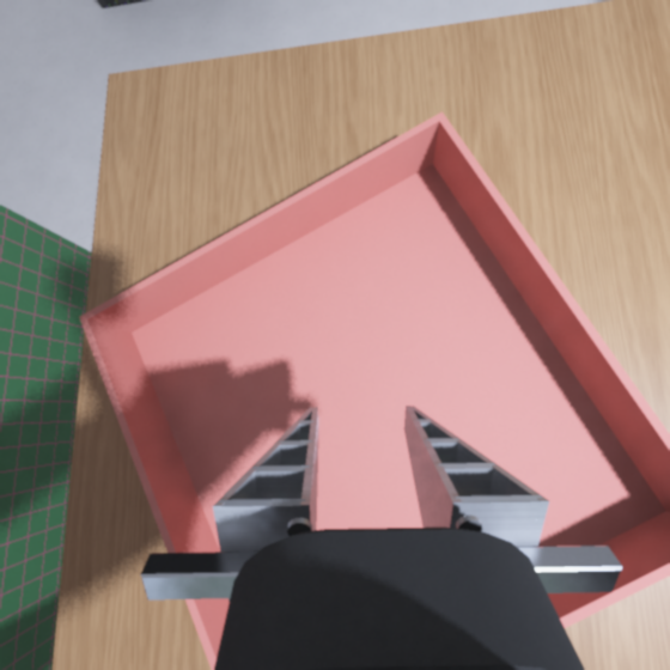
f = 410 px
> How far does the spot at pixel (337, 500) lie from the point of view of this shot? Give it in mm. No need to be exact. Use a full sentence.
The camera sees the spot at pixel (337, 500) at a depth of 252 mm.
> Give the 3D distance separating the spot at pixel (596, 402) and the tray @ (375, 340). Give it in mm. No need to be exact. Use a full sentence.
distance from the spot at pixel (596, 402) to the tray @ (375, 340) is roughly 134 mm
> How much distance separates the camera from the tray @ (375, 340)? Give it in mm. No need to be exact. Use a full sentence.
Measured from the camera, the tray @ (375, 340) is 266 mm away.
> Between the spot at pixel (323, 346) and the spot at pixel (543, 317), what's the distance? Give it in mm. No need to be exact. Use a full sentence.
The distance from the spot at pixel (323, 346) to the spot at pixel (543, 317) is 136 mm.
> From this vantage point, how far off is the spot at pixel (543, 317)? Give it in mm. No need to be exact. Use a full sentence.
The spot at pixel (543, 317) has a depth from the camera of 245 mm.
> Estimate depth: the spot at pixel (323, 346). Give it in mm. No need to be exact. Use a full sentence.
The estimated depth of the spot at pixel (323, 346) from the camera is 270 mm.
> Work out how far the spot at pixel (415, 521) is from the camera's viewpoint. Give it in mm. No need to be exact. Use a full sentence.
The spot at pixel (415, 521) has a depth from the camera of 243 mm.
